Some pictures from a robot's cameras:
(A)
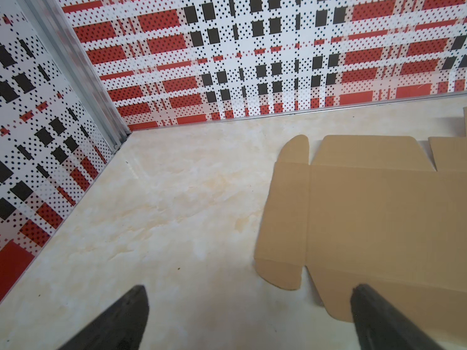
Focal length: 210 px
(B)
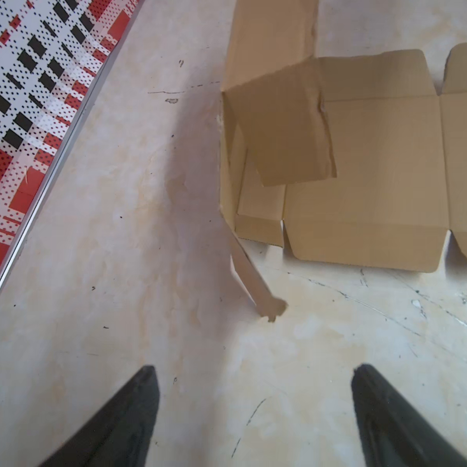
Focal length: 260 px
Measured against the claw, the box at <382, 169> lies right.
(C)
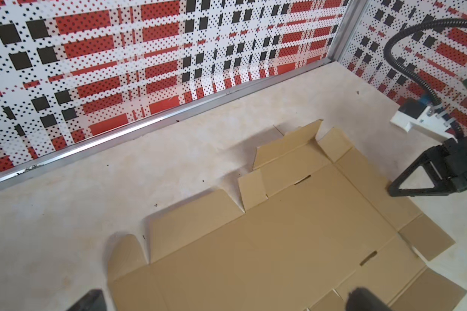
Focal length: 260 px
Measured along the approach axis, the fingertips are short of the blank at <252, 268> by 7.3 inches.
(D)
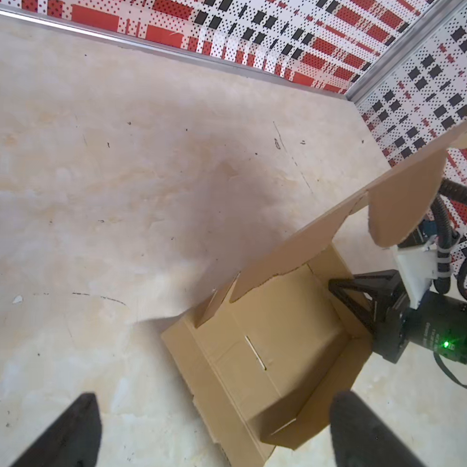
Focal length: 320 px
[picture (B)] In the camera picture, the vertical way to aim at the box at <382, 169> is up.
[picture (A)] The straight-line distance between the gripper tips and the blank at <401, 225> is 8.0 inches.
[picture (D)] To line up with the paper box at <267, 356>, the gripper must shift right.
